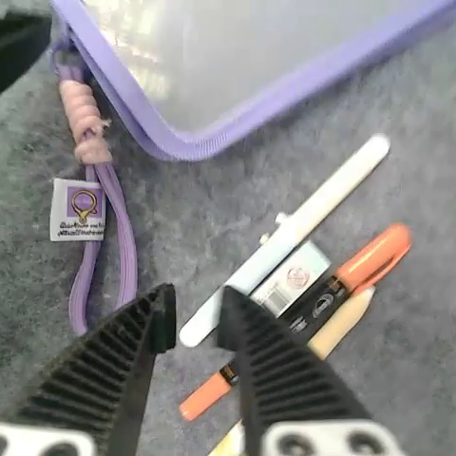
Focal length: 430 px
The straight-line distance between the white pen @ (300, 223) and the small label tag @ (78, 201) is 112 mm.
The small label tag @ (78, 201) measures 26 mm across.
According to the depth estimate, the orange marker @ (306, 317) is 204 mm from the camera.
